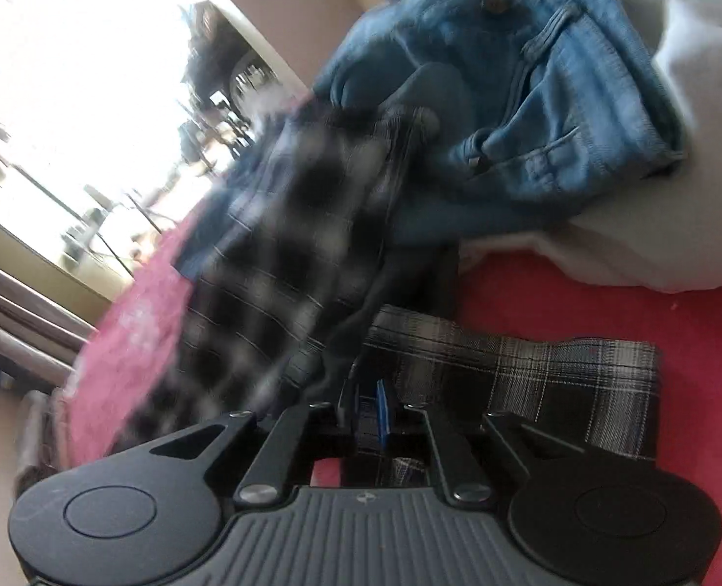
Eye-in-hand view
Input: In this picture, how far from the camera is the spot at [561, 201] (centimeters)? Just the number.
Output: 14.3
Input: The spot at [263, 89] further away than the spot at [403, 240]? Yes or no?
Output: yes
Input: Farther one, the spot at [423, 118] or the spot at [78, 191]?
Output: spot at [78, 191]
